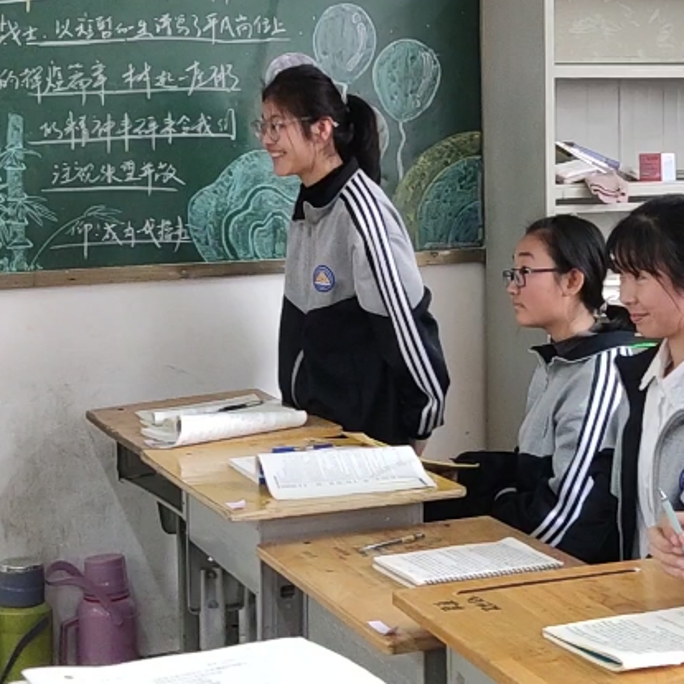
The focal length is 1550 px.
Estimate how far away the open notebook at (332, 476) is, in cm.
281.8
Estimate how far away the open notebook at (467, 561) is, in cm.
242.2
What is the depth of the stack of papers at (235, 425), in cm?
333.8
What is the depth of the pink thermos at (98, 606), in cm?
391.6
